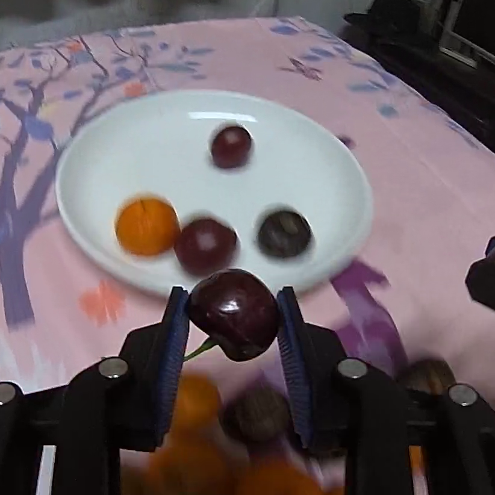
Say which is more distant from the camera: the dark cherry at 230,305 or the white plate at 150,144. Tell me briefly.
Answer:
The farther one is the white plate.
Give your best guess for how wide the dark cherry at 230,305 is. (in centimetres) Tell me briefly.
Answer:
Probably around 2.9 centimetres.
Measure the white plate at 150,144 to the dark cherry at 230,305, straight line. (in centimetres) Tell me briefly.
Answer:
approx 27.0 centimetres
